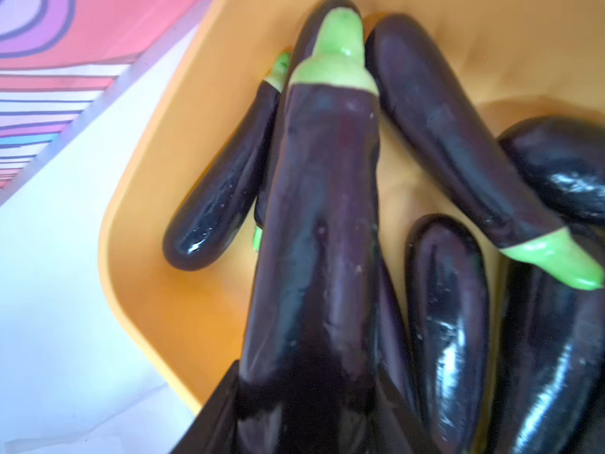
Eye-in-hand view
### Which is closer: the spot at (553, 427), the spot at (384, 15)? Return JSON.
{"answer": "spot at (553, 427)"}

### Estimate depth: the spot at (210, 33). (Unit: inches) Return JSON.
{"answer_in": 6}

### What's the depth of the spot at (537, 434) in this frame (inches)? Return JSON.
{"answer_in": 5}

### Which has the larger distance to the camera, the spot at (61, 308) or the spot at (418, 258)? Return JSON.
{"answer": "spot at (61, 308)"}

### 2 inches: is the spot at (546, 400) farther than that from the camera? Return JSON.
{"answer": true}

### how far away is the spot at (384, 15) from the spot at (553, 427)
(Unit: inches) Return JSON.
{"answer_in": 9}

